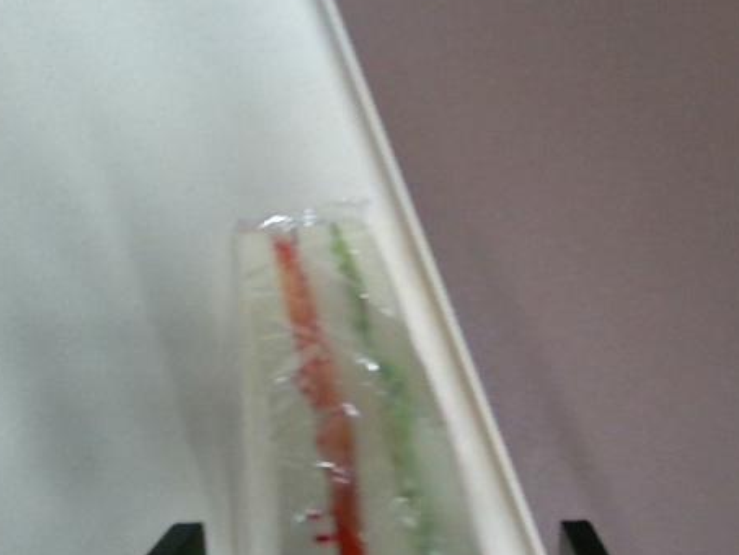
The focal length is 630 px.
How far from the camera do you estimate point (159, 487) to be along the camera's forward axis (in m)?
0.229

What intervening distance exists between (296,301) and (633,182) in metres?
0.150

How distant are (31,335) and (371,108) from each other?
15.1 centimetres

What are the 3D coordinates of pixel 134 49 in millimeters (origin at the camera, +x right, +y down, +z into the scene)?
(-90, -87, 255)

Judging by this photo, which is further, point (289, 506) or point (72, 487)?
point (72, 487)

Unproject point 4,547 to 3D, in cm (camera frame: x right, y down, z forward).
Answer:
(-12.7, 9.4, 22.4)

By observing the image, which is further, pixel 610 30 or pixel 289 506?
pixel 610 30

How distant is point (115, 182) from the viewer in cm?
24.6

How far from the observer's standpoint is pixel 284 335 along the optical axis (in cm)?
20.0

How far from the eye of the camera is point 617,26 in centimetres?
26.5

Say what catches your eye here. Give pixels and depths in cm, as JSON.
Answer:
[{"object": "tray", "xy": [80, 250], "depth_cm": 24.2}, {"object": "sandwich", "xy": [353, 467], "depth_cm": 18.7}]

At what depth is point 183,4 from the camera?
10.18 inches

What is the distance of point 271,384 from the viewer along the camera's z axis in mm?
194

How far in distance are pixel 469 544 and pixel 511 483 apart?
27mm

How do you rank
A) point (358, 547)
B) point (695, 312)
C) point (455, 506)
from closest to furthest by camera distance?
1. point (358, 547)
2. point (455, 506)
3. point (695, 312)

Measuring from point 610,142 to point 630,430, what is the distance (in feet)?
0.387

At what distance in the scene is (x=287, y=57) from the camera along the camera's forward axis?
0.256m

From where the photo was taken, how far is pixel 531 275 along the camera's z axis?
0.809 ft
